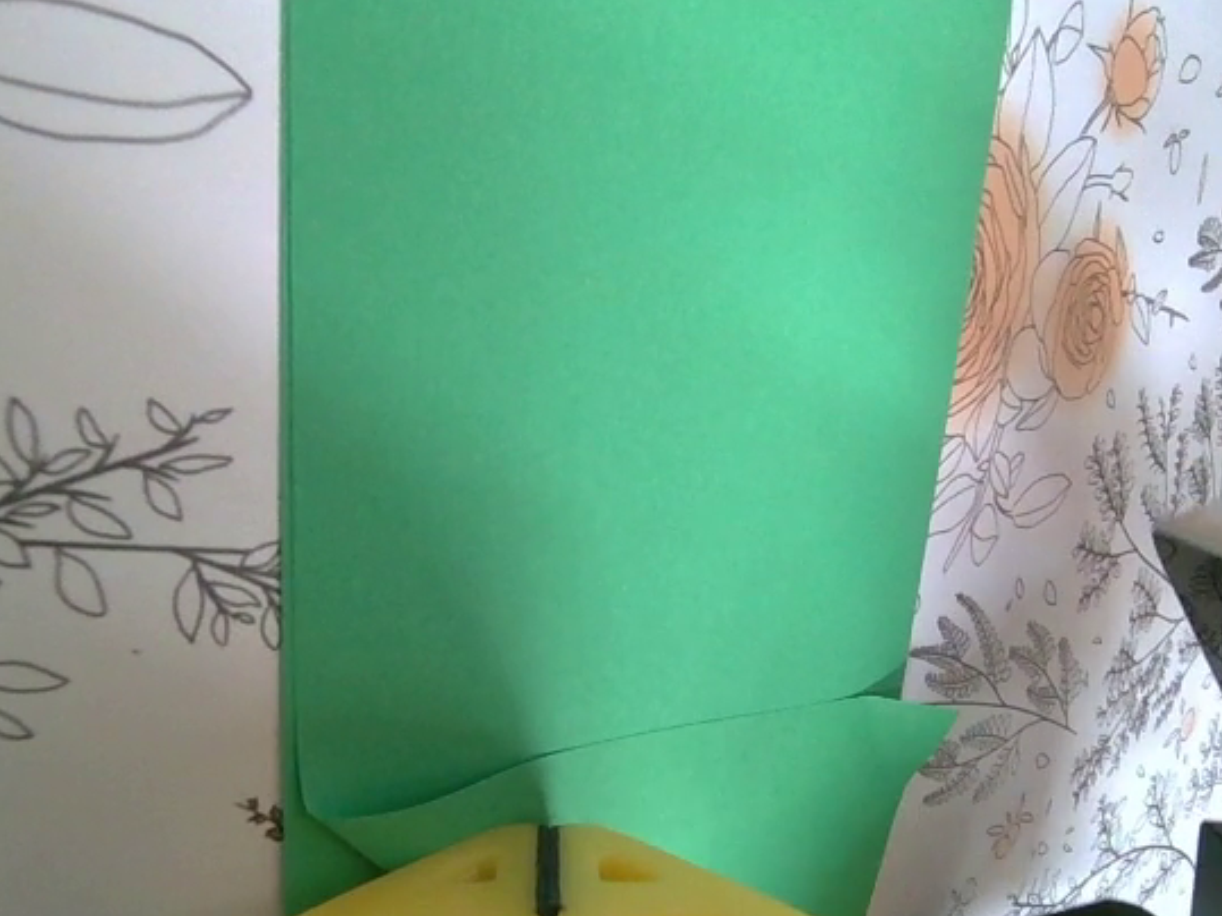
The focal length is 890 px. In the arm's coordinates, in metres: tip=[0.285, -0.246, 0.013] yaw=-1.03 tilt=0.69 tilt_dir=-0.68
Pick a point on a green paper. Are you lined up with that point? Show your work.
Green paper: pixel (638, 409)
Where the gripper would land, going straight down: (535, 858)
Offset right in the picture ~ 0.013 m
Offset up in the picture ~ 0.047 m
Picture right, in the arm's axes = (cos(yaw), sin(yaw)) = (cos(-1.03), sin(-1.03)) = (0.515, -0.857)
Picture up, in the arm's axes = (-sin(yaw), cos(yaw)) = (0.857, 0.515)
Move = offset right * picture right + offset up * picture up = 0.013 * (0.515, -0.857) + 0.047 * (0.857, 0.515) = (0.047, 0.013) m
New position = tip + move = (0.285, -0.246) + (0.047, 0.013) = (0.332, -0.233) m
Length of the move = sqrt(0.047**2 + 0.013**2) = 0.049 m
Lined up (within 0.02 m)? 0.049 >= 0.02, so no
